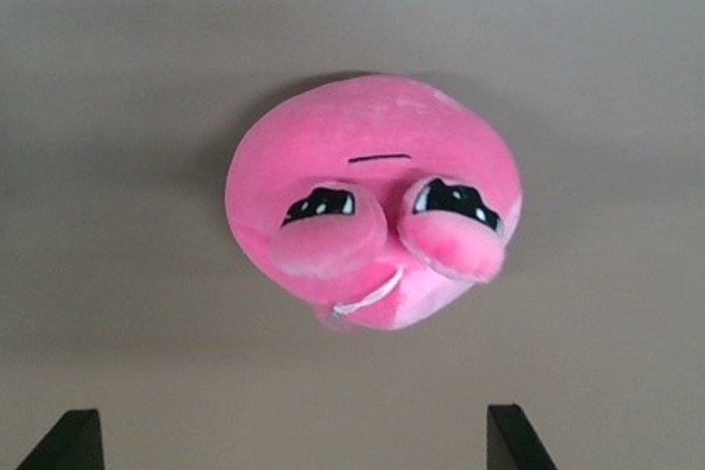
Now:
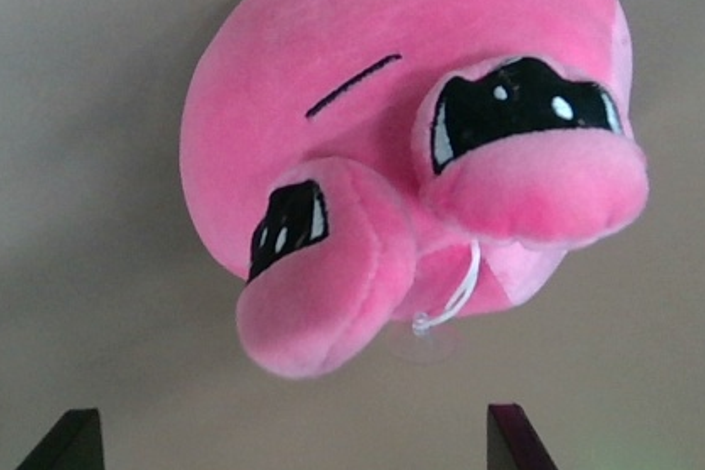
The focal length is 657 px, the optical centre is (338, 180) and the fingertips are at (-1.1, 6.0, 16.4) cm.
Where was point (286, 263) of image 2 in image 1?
[325, 217]
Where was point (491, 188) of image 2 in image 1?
[436, 229]
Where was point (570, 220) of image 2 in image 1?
[463, 260]
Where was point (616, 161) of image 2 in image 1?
[494, 245]
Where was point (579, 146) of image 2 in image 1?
[482, 230]
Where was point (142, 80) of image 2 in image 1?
[225, 91]
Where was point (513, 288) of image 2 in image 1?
[402, 309]
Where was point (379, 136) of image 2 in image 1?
[385, 188]
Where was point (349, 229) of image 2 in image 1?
[362, 216]
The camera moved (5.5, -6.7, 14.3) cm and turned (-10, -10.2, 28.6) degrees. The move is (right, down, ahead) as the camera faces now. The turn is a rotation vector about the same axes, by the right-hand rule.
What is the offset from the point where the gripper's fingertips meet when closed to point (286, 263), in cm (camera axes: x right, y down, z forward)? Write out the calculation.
In image 1: (325, 217)
Lens distortion: small
Without the rotation = (325, 217) rotated by (10, 10.2, -28.6) degrees = (430, 79)
Parallax in y = 79 − 263 = -184 px
Pixels from centre = 79 − 180 = -101 px
Depth = (focal length × move down − pixels from centre × move ahead) ÷ parallax = (657 × (-6.7) − (-101) × 14.3) ÷ (-184) = (-4401.9 − (-1444.3)) ÷ (-184) = -2957.6 ÷ (-184) = 16.1 cm
Right of the camera = (x − centre x) × depth ÷ focal length = (286 − 338) × 16.1 ÷ 657 = -1.3 cm
Down from the camera = (y − centre y) × depth ÷ focal length = (263 − 180) × 16.1 ÷ 657 = 2.0 cm
Offset = (right, down, depth) − fingertips = (-1.3, 2.0, 16.1) − (-1.1, 6.0, 16.4) = (-0.2, -4.0, -0.3) cm
Between the fingers? no
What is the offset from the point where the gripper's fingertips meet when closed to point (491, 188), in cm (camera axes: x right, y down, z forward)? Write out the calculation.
In image 1: (436, 229)
Lens distortion: small
Without the rotation = (436, 229) rotated by (10, 10.2, -28.6) degrees = (540, 32)
Parallax in y = 32 − 188 = -156 px
Pixels from centre = 32 − 180 = -148 px
Depth = (focal length × move down − pixels from centre × move ahead) ÷ parallax = (657 × (-6.7) − (-148) × 14.3) ÷ (-156) = (-4401.9 − (-2116.4)) ÷ (-156) = -2285.5 ÷ (-156) = 14.7 cm
Right of the camera = (x − centre x) × depth ÷ focal length = (491 − 338) × 14.7 ÷ 657 = 3.4 cm
Down from the camera = (y − centre y) × depth ÷ focal length = (188 − 180) × 14.7 ÷ 657 = 0.2 cm
Offset = (right, down, depth) − fingertips = (3.4, 0.2, 14.7) − (-1.1, 6.0, 16.4) = (4.5, -5.8, -1.7) cm
Between the fingers? no
